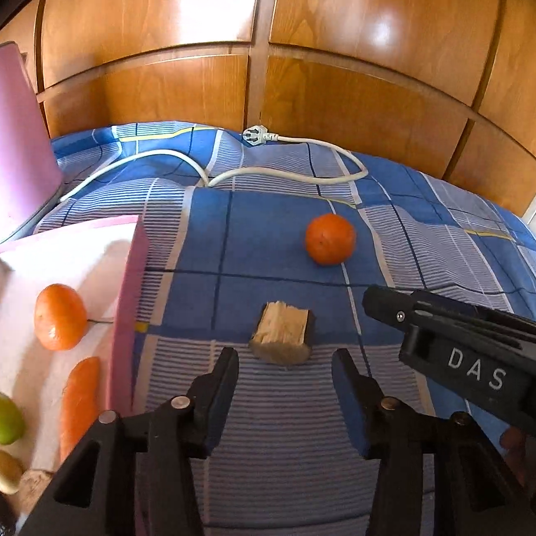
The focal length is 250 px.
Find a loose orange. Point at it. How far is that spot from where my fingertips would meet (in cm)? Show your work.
Where the fingertips would meet: at (283, 353), depth ~ 13.1 cm
Loose orange: at (330, 238), depth ~ 17.8 cm
Forward = object depth - fingertip depth = 17.8 - 13.1 = 4.7 cm
Right of the fingertips ~ 3.4 cm
Down from the fingertips ~ -7.0 cm
Total distance = sqrt(forward**2 + right**2 + down**2) = sqrt(4.7**2 + 3.4**2 + (-7.0)**2) = 9.1 cm
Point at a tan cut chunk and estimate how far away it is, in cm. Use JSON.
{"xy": [282, 334], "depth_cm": 12.4}
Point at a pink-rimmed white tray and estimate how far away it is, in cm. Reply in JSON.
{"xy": [125, 289], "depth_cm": 12.1}
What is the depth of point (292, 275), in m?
0.185
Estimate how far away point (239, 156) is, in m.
0.280
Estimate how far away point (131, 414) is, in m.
0.103
